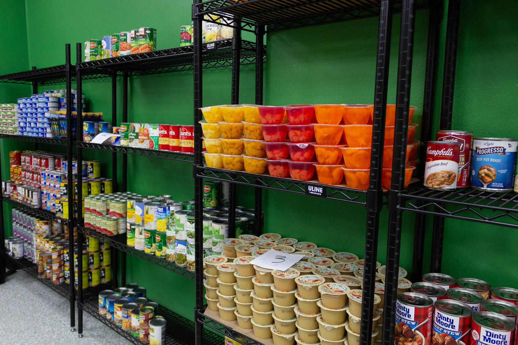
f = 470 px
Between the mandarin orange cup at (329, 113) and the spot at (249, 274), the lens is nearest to the mandarin orange cup at (329, 113).
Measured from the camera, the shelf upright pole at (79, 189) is 2.46 m away.
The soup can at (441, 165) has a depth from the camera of 1.17 m.
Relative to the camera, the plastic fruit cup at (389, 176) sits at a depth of 1.22 m.
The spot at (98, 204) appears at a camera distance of 2.36 m.
